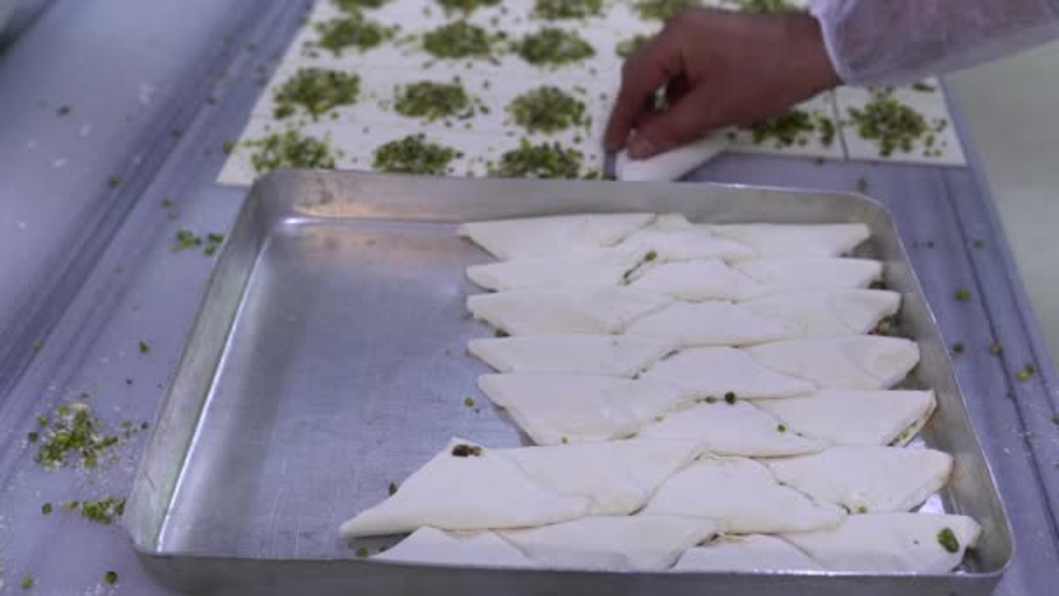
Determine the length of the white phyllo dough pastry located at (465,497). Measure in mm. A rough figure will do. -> 110
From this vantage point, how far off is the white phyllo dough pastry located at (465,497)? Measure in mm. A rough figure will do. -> 520
